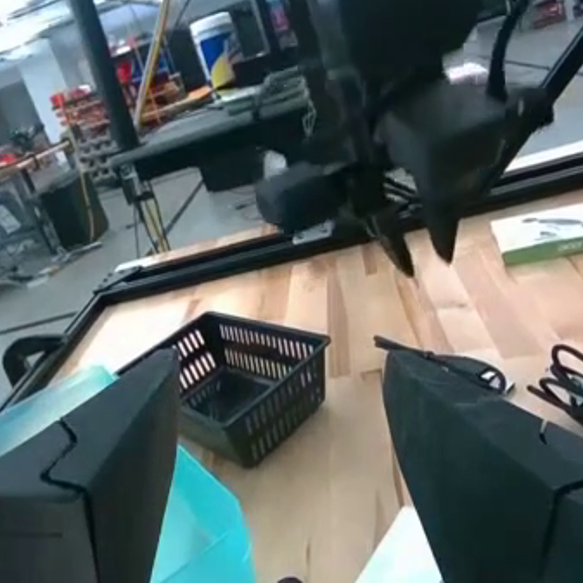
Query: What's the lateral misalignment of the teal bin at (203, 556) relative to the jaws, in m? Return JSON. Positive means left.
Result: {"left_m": 0.026}
